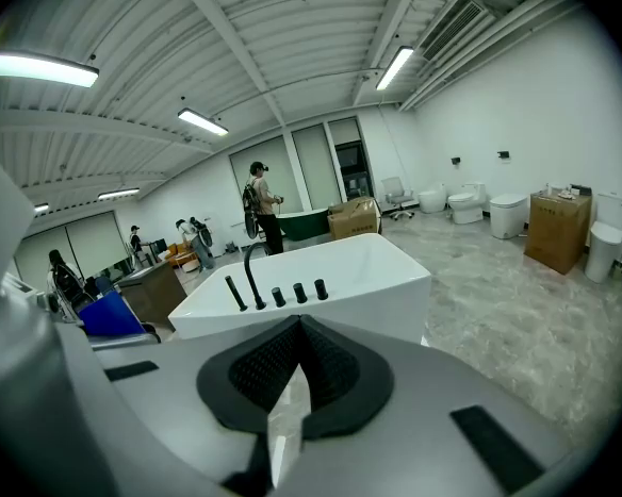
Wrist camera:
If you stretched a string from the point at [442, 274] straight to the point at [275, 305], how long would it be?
It comes to 1.56 m.
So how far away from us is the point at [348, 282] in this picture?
Somewhere near 1.31 m.
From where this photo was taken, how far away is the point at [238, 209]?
Close to 3.95 m.
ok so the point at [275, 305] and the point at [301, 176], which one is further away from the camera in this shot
The more distant is the point at [301, 176].
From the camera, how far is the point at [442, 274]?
Maybe 1.32 m.
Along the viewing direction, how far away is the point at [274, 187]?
Close to 3.88 m.
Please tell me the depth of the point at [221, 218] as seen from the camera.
About 4.03 m from the camera.
